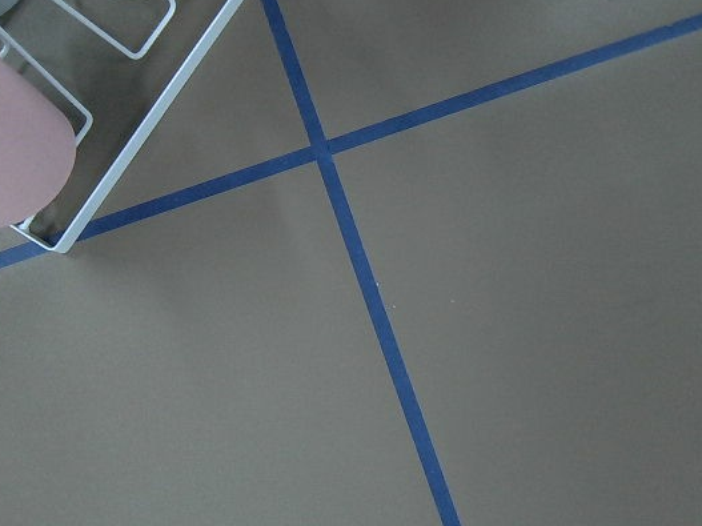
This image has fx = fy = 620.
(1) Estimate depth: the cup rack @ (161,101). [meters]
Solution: 0.385
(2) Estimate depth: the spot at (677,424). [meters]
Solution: 0.363
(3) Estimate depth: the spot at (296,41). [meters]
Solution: 0.396
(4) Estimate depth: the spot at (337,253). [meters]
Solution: 0.381
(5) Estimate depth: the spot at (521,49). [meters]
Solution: 0.391
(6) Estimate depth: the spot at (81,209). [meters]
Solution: 0.379
